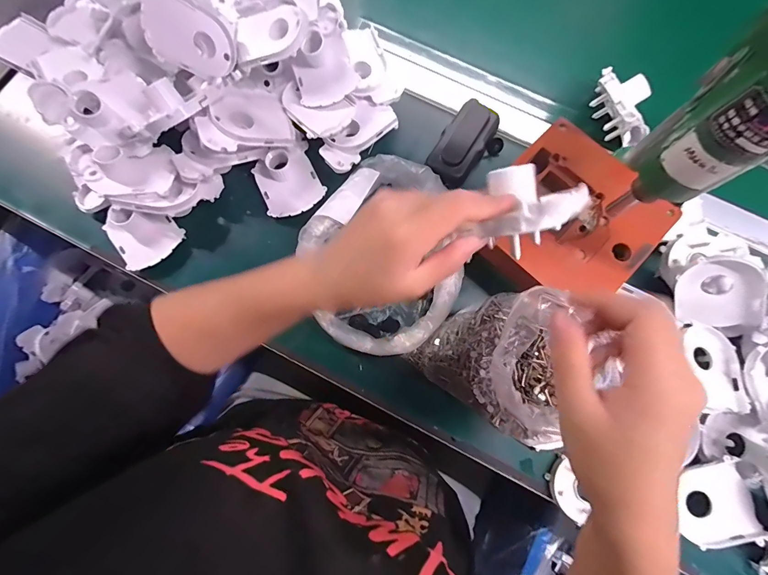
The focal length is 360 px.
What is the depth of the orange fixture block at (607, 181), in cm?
35.9
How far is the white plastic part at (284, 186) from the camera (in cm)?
41.0
